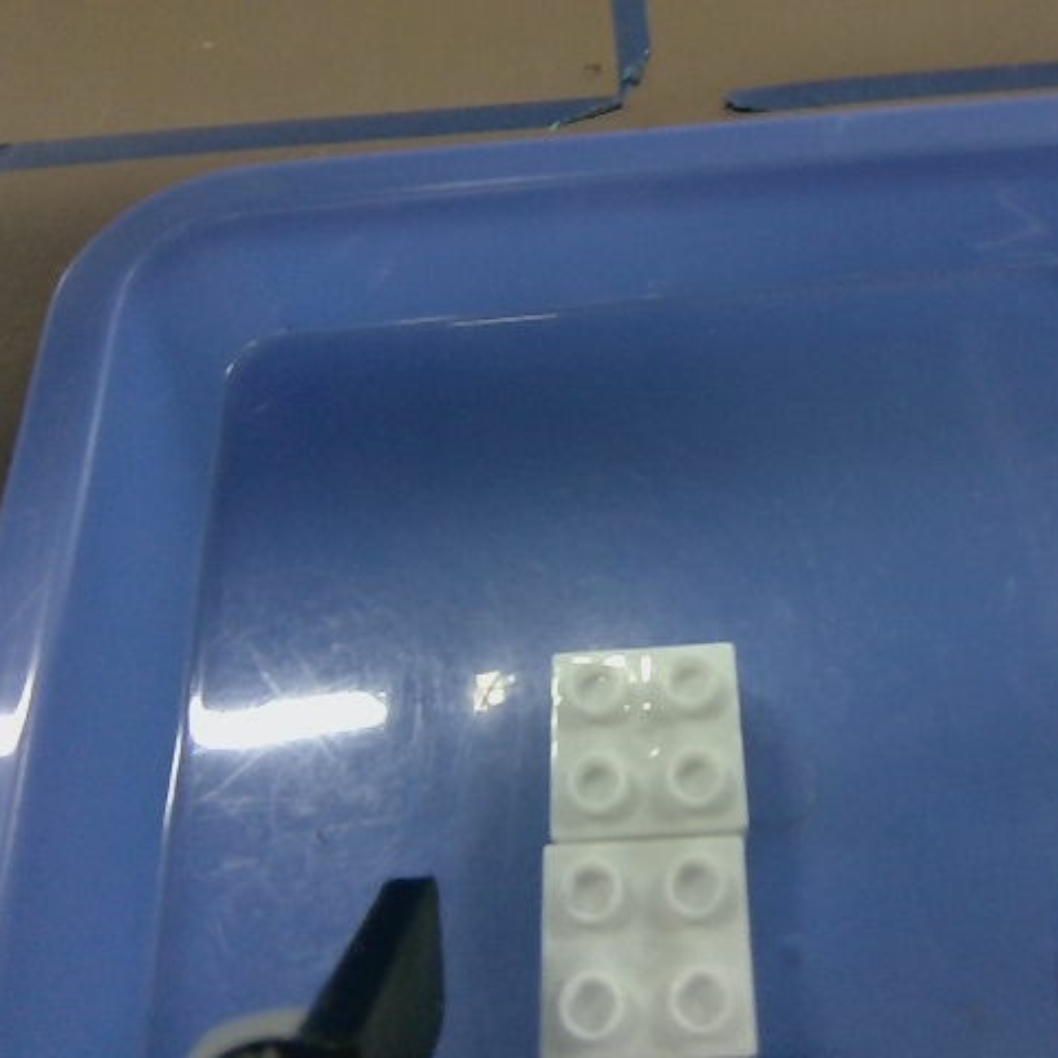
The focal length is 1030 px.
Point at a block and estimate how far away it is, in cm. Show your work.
Position in the image: (649, 964)
Endpoints: (543, 946), (748, 946)
Size in pixels = 748 - 543 = 205 px
Actual size ≈ 3.1 cm
Depth = focal length · actual size / size in pixels = 1030 · 3.1 / 205 = 15.6 cm
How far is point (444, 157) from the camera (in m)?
0.221
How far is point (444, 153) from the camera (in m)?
0.221
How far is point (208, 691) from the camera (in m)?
0.198
